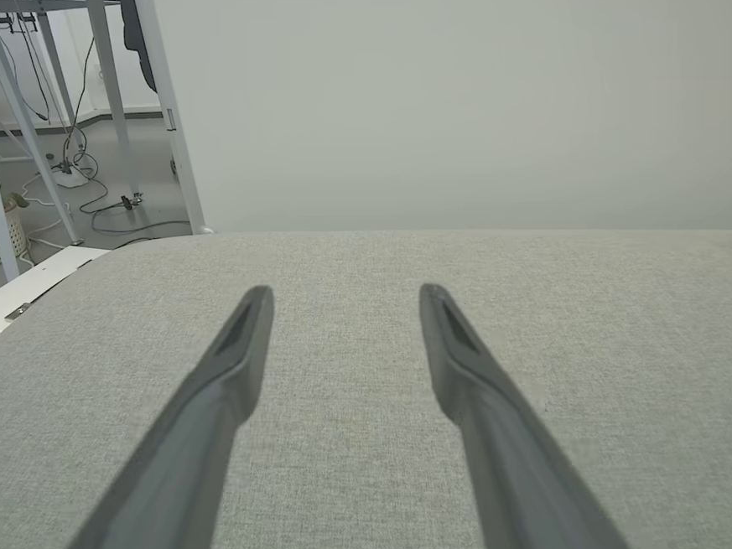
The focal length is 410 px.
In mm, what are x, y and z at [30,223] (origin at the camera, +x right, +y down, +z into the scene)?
(-1247, -191, 1395)

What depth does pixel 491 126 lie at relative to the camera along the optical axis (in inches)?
23.91

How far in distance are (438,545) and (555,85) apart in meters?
0.587

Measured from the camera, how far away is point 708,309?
32.9 centimetres

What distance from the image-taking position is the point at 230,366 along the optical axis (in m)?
0.078

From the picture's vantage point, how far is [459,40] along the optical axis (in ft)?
1.812

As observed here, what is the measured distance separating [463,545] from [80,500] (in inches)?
7.88

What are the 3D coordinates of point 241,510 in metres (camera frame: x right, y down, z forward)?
(-0.064, 0.121, 0.204)

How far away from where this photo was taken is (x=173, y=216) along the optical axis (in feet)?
4.716

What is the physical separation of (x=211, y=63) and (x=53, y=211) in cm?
131.5

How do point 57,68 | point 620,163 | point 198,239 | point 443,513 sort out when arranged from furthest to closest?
point 57,68, point 620,163, point 198,239, point 443,513

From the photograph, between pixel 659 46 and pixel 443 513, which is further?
pixel 659 46

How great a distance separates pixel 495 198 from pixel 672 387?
444mm

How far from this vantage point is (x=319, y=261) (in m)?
0.401

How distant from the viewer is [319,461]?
225 mm

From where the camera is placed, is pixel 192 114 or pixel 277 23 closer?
pixel 277 23

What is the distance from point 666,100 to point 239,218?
67.6 cm

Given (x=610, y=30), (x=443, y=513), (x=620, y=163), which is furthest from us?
(x=620, y=163)

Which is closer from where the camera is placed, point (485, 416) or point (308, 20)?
point (485, 416)

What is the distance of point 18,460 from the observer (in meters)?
0.225

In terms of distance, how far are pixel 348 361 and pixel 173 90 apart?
1.882 ft

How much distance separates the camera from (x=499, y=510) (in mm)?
65

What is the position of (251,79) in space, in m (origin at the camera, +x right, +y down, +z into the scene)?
(-0.173, -0.298, 0.601)
